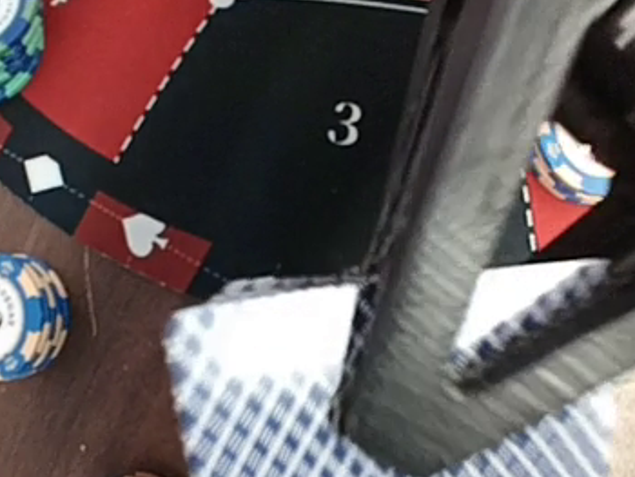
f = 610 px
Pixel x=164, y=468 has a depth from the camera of 17.9 cm.
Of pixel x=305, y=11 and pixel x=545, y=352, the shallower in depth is pixel x=545, y=352.
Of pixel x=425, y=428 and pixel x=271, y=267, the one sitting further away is pixel x=271, y=267.
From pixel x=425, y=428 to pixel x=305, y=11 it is 15.6 cm.
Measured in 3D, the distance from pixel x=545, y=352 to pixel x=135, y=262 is 14.1 cm.
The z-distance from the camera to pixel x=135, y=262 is 18.5 cm.
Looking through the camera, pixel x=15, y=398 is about 18.3 cm away.
